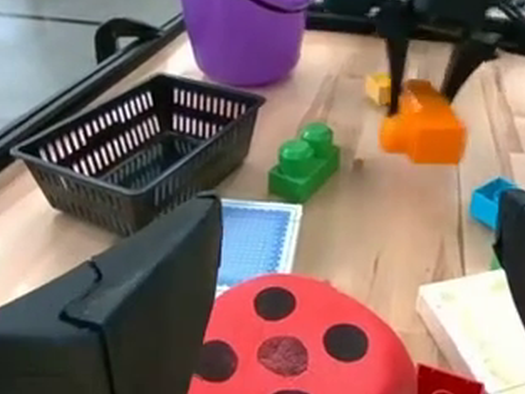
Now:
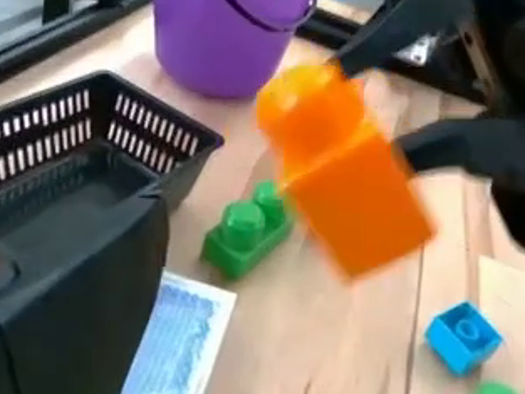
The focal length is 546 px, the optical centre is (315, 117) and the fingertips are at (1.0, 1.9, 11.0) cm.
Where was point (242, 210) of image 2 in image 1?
[292, 145]
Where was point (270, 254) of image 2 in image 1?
[325, 182]
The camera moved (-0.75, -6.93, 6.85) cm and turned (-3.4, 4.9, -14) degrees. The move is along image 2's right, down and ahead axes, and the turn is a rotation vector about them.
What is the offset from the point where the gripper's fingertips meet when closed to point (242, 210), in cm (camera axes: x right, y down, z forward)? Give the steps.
In image 1: (292, 145)
Lens distortion: small
Without the rotation = (292, 145) rotated by (3.4, -4.9, 14) degrees = (243, 101)
Disparity in y = 101 - 210 = -109 px
Pixels from centre = 101 - 117 = -16 px
Depth = (focal length * move down - pixels from centre * move ahead) / disparity = (546 * (-6.93) - (-16) * 6.85) / (-109) = (-3783.78 - (-109.6)) / (-109) = -3674.18 / (-109) = 33.7 cm
Right of the camera = (x - centre x) * depth / focal length = (242 - 315) * 33.7 / 546 = -4.5 cm
Down from the camera = (y - centre y) * depth / focal length = (210 - 117) * 33.7 / 546 = 5.7 cm
Offset = (right, down, depth) - fingertips = (-4.5, 5.7, 33.7) - (1.0, 1.9, 11.0) = (-5.5, 3.8, 22.7) cm
Between the fingers? no
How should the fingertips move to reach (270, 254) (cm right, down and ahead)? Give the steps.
In image 1: (325, 182)
Lens distortion: small
Without the rotation = (325, 182) rotated by (3.4, -4.9, 14) degrees = (267, 145)
Disparity in y = 145 - 254 = -109 px
Pixels from centre = 145 - 117 = 28 px
Depth = (focal length * move down - pixels from centre * move ahead) / disparity = (546 * (-6.93) - 28 * 6.85) / (-109) = (-3783.78 - 191.8) / (-109) = -3975.58 / (-109) = 36.5 cm
Right of the camera = (x - centre x) * depth / focal length = (270 - 315) * 36.5 / 546 = -3.0 cm
Down from the camera = (y - centre y) * depth / focal length = (254 - 117) * 36.5 / 546 = 9.2 cm
Offset = (right, down, depth) - fingertips = (-3.0, 9.2, 36.5) - (1.0, 1.9, 11.0) = (-4.0, 7.3, 25.5) cm
Between the fingers? no
